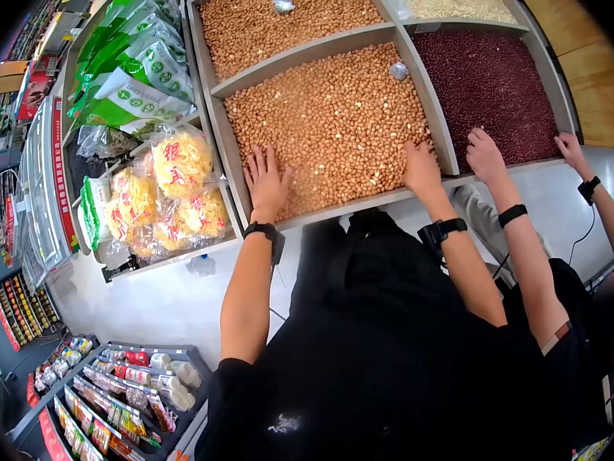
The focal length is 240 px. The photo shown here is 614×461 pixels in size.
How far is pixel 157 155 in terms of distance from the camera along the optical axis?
1.353 ft

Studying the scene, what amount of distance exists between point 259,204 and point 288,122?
0.226 m

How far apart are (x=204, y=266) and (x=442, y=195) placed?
3.157ft

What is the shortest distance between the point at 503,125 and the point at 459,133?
16.8cm

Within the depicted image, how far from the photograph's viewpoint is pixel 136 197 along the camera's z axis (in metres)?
0.478

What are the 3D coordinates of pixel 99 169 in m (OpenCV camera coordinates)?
(-0.944, -0.295, 0.741)

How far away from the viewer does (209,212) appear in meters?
0.550

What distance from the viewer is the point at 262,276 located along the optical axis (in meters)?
0.378

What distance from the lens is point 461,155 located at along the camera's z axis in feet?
1.624

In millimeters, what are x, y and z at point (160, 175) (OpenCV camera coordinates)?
(-317, -122, 431)

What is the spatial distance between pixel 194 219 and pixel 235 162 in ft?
0.578

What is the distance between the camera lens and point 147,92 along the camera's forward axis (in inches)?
14.00

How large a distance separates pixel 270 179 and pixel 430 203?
0.346 meters

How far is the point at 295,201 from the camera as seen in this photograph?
0.586 m

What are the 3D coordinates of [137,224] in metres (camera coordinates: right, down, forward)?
(-0.442, -0.022, 0.503)

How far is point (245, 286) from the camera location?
33.9 cm

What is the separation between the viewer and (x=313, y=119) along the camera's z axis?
0.536m
